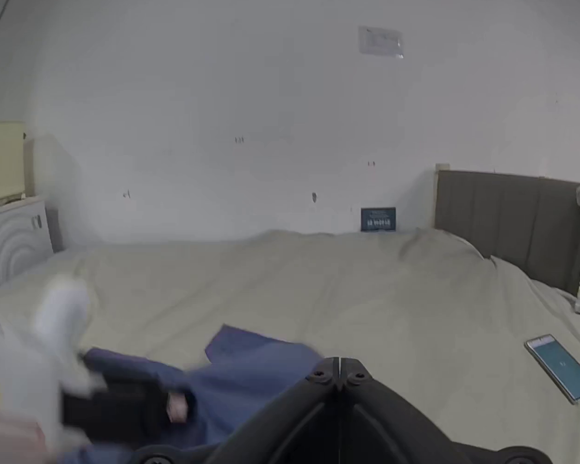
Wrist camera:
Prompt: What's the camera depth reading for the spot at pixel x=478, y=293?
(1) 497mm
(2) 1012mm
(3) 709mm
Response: (1) 497mm

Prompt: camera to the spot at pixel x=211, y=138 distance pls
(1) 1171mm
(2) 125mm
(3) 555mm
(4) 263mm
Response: (1) 1171mm

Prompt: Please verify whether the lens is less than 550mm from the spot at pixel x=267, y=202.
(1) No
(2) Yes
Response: (1) No

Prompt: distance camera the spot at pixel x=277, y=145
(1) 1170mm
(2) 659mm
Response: (1) 1170mm

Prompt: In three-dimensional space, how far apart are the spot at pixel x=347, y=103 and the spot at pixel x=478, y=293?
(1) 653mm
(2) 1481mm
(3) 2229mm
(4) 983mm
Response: (4) 983mm

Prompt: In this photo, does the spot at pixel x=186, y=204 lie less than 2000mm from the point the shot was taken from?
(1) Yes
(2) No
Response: (1) Yes

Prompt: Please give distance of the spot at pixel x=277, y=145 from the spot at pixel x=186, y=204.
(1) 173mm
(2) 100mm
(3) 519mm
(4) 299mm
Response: (3) 519mm

